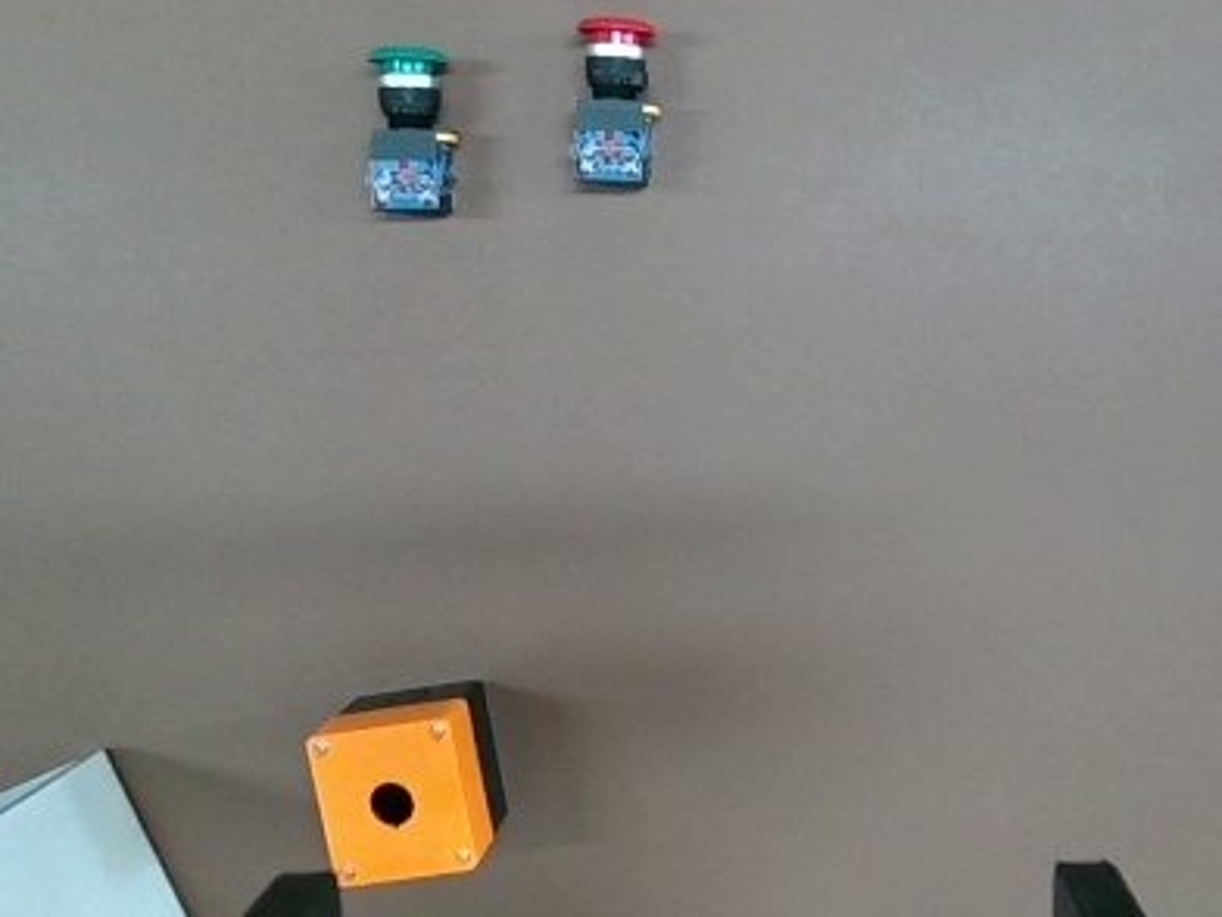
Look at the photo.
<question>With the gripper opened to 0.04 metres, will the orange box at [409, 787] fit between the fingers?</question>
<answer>No.</answer>
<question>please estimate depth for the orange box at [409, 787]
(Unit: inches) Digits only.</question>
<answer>22.9</answer>
